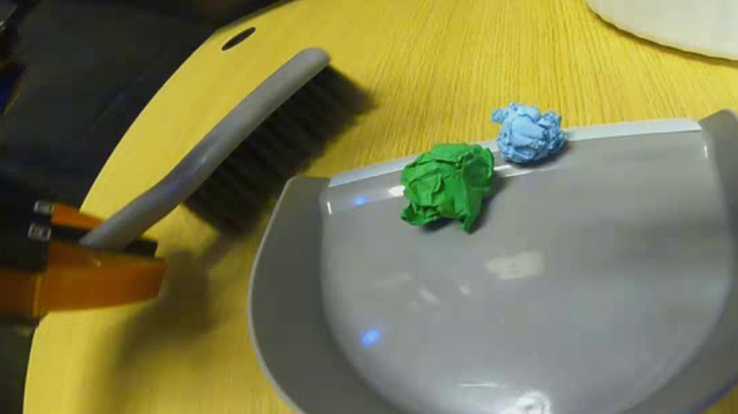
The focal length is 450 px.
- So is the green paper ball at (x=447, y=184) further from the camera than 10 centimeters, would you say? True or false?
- True
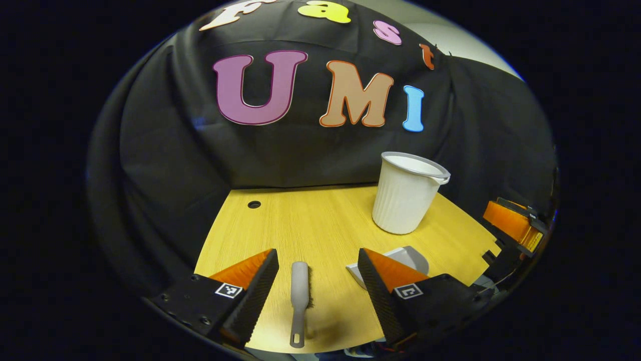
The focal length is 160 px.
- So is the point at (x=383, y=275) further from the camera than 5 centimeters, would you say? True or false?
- True
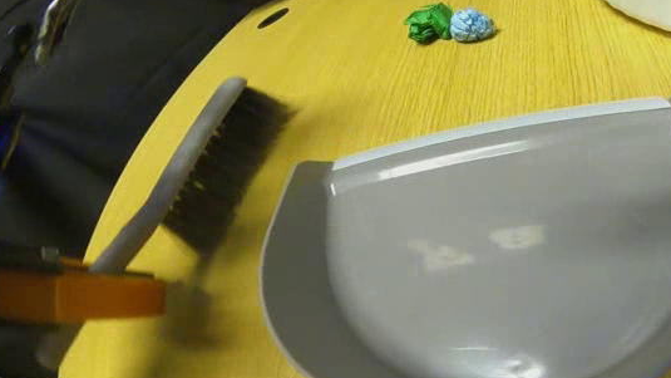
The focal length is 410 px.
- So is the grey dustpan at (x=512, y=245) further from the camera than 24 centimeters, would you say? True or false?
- False
